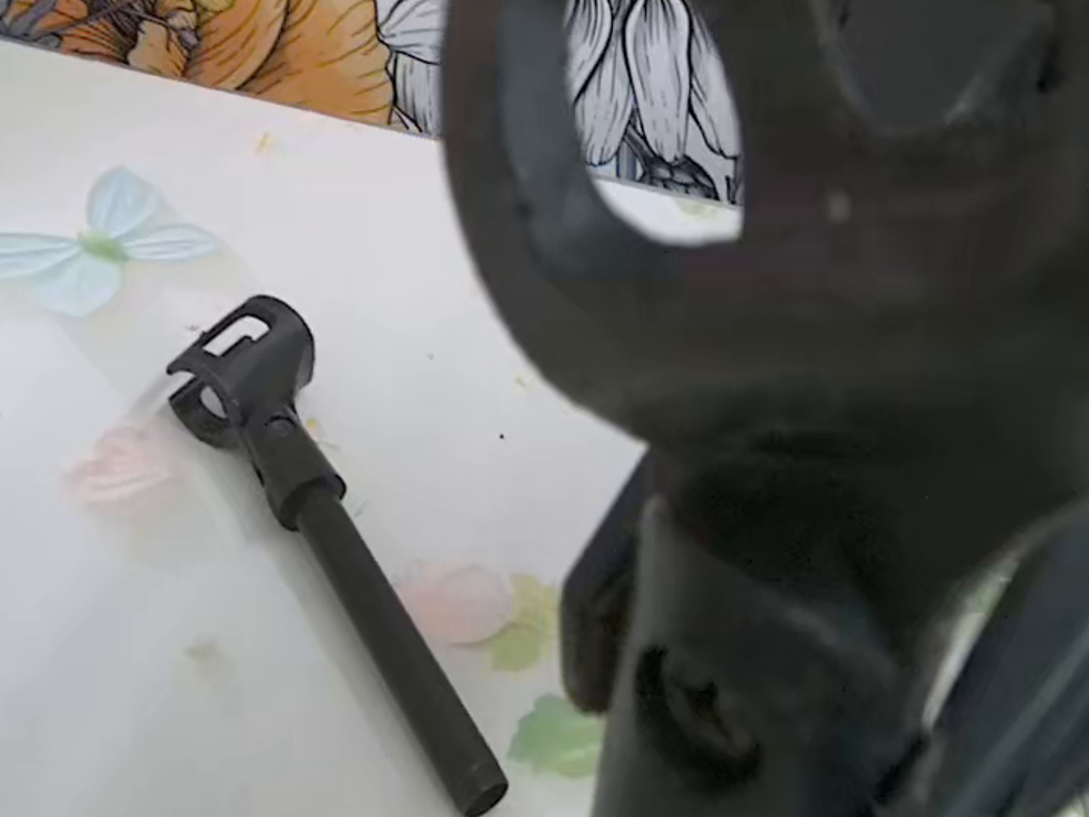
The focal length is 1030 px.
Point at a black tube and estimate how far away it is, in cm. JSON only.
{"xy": [469, 772], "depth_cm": 29.2}
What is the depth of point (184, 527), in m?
0.362
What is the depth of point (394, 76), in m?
0.687
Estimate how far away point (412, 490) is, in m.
0.391
